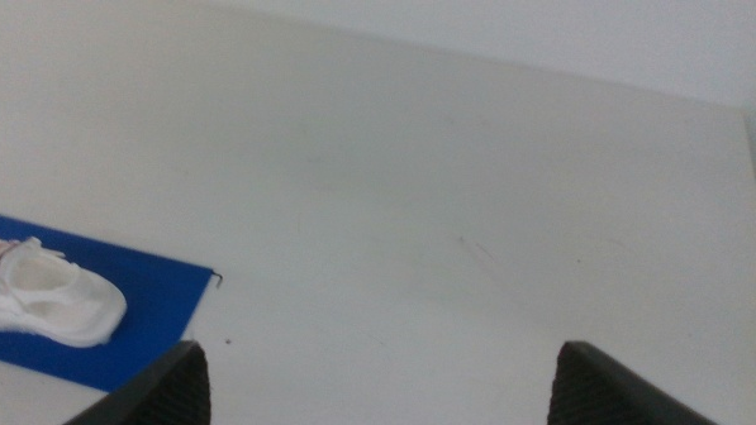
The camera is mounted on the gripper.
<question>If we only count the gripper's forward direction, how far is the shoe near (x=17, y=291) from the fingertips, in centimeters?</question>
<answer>around 21.0 centimeters</answer>
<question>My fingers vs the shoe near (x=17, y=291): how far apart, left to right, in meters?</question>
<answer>left 0.208 meters</answer>
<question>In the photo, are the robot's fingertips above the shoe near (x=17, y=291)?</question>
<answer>no</answer>
